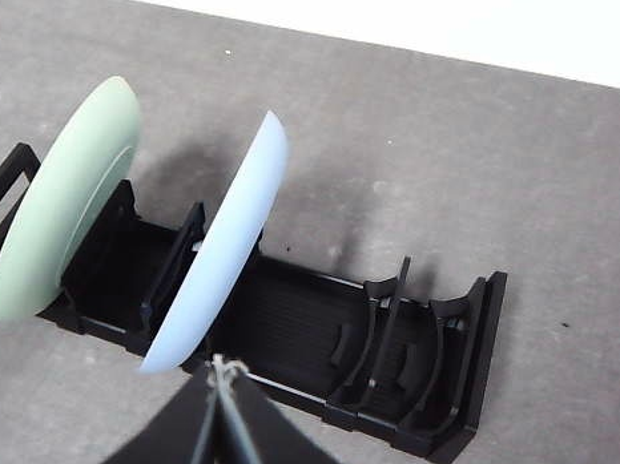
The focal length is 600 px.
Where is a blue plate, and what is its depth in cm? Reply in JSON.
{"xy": [221, 243], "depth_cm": 30.9}
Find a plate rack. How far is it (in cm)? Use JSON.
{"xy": [321, 330], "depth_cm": 47.2}
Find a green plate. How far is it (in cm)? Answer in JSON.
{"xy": [65, 217], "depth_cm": 37.2}
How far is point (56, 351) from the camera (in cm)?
48.8
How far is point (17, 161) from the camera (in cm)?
50.8
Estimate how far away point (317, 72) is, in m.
0.637
